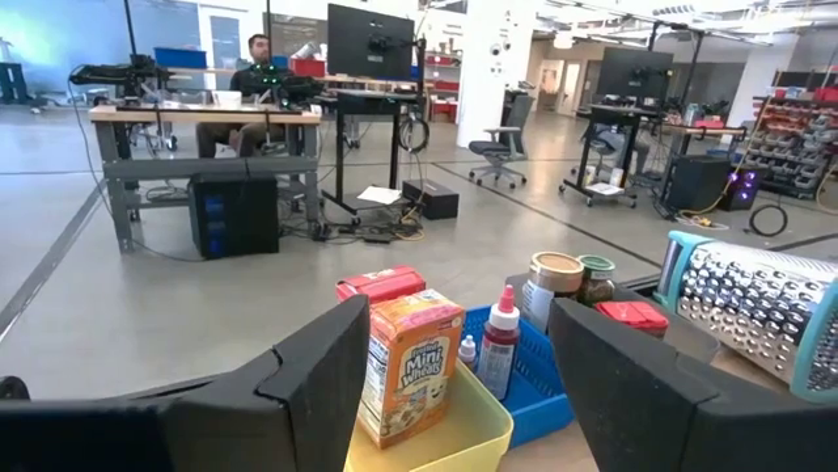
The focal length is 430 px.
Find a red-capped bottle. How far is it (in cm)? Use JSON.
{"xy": [502, 333], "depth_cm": 40.0}
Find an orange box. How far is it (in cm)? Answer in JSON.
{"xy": [417, 320], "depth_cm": 32.6}
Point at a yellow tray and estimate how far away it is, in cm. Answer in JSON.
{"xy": [458, 438], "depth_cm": 37.3}
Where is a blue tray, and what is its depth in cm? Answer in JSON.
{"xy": [537, 412], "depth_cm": 35.0}
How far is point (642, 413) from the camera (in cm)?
6.9
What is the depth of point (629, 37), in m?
5.118
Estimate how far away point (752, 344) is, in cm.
49.3
